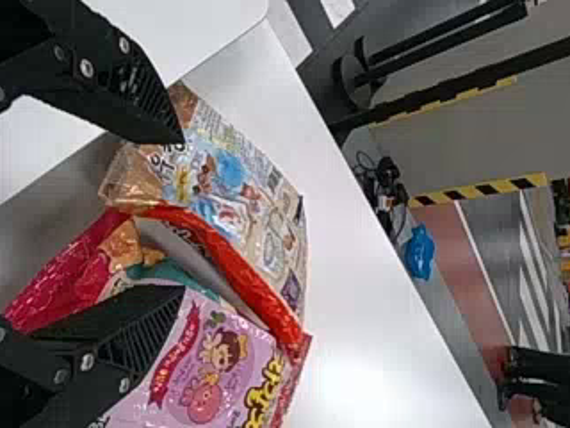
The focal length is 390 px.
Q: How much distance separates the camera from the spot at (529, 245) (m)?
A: 6.46 meters
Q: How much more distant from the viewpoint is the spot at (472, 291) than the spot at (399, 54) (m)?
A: 1.12 meters
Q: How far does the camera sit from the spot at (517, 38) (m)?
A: 1.96 meters
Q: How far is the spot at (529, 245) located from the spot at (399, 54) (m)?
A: 5.70 meters
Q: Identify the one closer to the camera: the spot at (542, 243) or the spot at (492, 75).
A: the spot at (492, 75)
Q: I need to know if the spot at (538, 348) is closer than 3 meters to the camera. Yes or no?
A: no
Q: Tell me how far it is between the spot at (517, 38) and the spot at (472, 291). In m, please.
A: 2.25 meters
